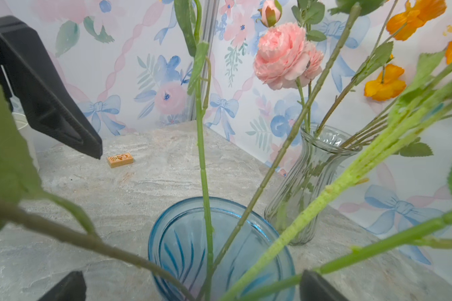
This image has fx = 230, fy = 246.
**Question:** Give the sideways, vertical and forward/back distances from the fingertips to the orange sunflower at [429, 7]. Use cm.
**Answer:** right: 31.1 centimeters, up: 11.7 centimeters, forward: 29.4 centimeters

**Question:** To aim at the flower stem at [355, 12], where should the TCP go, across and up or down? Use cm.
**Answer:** right: 13.5 centimeters, up: 10.3 centimeters

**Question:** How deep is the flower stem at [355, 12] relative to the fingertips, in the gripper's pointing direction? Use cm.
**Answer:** roughly 16.3 centimeters

